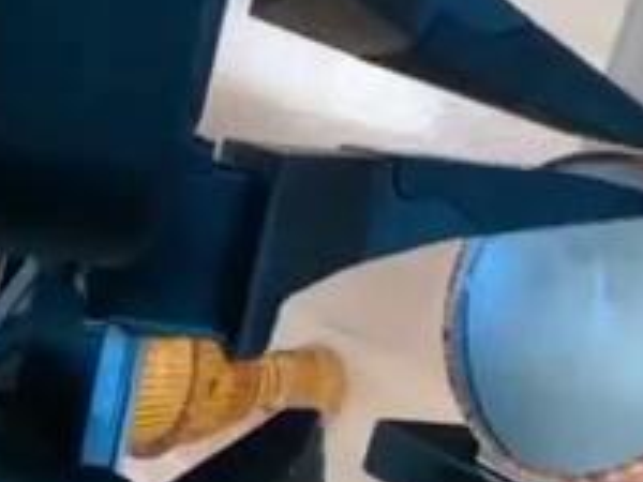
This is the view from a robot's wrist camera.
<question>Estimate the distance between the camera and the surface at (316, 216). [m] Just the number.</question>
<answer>0.144</answer>
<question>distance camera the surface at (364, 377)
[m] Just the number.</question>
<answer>0.462</answer>
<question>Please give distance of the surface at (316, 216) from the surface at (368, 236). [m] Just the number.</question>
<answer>0.012</answer>
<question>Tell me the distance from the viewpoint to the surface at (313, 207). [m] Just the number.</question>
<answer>0.143</answer>
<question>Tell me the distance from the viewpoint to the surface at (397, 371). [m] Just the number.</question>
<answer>0.450</answer>
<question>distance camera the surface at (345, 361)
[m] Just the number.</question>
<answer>0.472</answer>
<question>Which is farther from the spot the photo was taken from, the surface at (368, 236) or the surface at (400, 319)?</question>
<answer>surface at (400, 319)</answer>
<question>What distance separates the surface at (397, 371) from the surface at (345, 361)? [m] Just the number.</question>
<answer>0.031</answer>
